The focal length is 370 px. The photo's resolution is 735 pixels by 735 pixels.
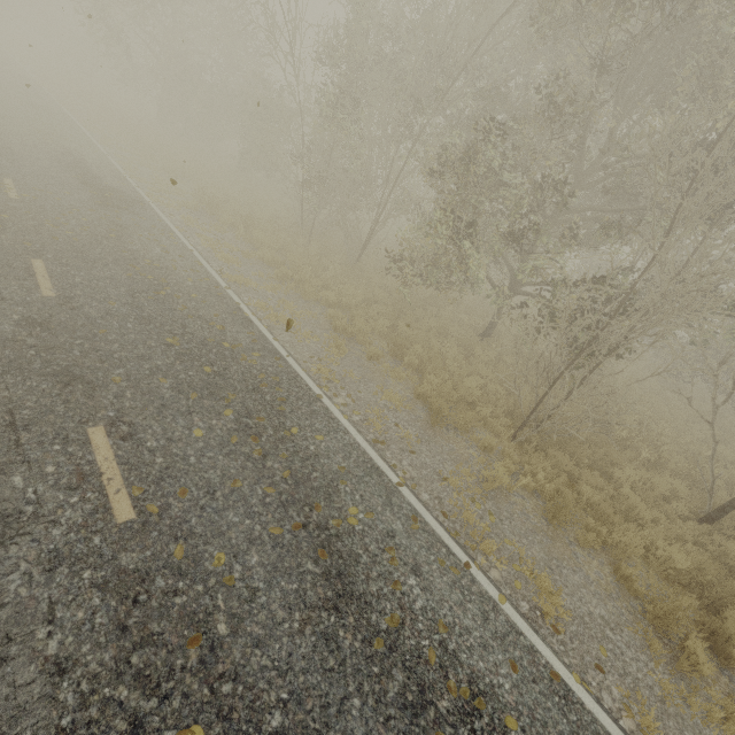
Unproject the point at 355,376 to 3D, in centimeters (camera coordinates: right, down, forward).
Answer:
(-28, 20, 862)

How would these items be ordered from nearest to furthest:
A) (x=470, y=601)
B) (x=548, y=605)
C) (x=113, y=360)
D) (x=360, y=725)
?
(x=360, y=725) < (x=470, y=601) < (x=548, y=605) < (x=113, y=360)

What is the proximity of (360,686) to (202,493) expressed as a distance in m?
2.69

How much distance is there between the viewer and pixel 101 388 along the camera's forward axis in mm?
5316

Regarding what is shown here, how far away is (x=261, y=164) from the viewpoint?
69.2ft

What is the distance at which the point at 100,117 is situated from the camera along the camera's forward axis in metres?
21.7

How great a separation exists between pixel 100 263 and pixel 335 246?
9885 mm

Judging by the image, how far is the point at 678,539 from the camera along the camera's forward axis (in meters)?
8.04

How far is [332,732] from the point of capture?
126 inches

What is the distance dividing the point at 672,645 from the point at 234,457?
7.14 metres

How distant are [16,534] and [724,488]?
15668mm

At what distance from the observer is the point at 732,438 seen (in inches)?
544

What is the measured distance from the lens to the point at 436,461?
7148 millimetres

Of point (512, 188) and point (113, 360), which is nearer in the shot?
point (113, 360)

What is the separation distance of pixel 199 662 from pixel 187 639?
223mm

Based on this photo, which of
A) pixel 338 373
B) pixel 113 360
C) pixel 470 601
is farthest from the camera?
pixel 338 373

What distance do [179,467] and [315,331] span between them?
557 centimetres

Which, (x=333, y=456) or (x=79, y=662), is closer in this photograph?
(x=79, y=662)

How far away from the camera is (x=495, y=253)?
33.5 feet

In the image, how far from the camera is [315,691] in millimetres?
3377

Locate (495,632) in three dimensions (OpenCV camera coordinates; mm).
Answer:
(1586, 3278, 4551)

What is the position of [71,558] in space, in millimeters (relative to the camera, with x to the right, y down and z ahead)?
(-2848, 1841, 3539)

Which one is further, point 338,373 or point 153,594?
point 338,373
